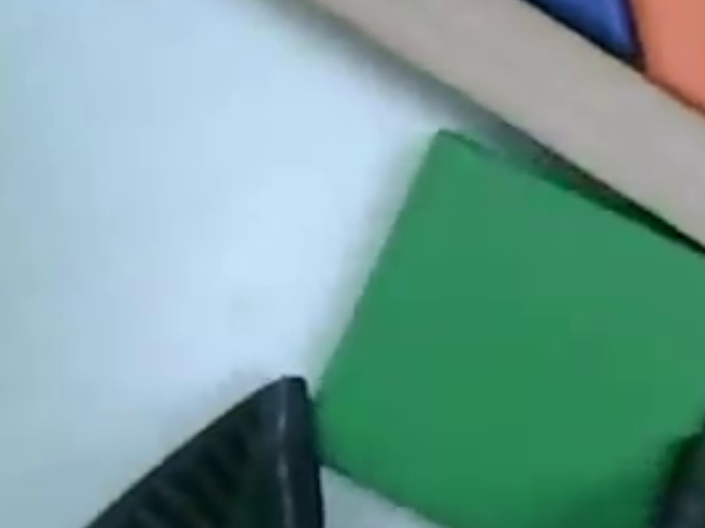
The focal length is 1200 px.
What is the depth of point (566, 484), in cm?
12.4
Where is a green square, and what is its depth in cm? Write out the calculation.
Position in the image: (534, 347)
Opposite edges: (449, 527), (607, 210)
Size in the image = sqrt((607 - 449)^2 + (527 - 210)^2) = 354 px
Actual size ≈ 3.7 cm
Depth = focal length * actual size / size in the image = 1200 * 3.7 / 354 = 12.5 cm
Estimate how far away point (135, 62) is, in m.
0.13
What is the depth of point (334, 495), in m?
0.13
